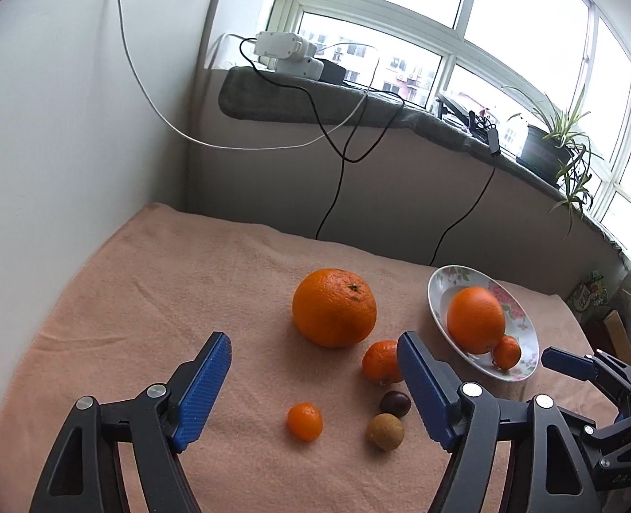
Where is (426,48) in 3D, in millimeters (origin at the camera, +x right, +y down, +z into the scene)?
(478, -899, 847)

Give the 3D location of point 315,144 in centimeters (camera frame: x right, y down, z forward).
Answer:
(-0.1, -17.7, 40.8)

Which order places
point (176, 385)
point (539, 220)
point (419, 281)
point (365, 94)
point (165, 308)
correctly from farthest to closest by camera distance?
point (539, 220) → point (365, 94) → point (419, 281) → point (165, 308) → point (176, 385)

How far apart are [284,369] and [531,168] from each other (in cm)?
67.7

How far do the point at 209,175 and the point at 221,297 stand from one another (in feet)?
0.955

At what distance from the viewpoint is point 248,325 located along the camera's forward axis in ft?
0.745

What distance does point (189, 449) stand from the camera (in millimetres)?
130

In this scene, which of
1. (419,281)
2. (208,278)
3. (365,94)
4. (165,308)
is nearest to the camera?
(165,308)

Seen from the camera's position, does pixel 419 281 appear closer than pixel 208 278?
No

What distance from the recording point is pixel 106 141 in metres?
0.197

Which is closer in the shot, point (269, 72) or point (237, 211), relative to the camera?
point (269, 72)

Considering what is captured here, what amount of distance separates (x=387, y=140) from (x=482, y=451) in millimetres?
431

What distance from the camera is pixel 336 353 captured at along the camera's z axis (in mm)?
228

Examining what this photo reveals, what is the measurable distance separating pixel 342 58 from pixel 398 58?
0.811ft

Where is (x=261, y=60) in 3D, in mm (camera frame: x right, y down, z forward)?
(-98, -362, 401)

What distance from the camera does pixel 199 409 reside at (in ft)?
0.242

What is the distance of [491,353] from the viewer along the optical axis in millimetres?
232

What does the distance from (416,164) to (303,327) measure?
345 millimetres

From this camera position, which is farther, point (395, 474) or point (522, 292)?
point (522, 292)

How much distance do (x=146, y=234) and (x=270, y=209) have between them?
0.239 m

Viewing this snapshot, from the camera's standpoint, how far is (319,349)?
0.227 meters

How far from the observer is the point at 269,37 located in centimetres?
35.9

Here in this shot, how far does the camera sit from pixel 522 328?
27.5 centimetres
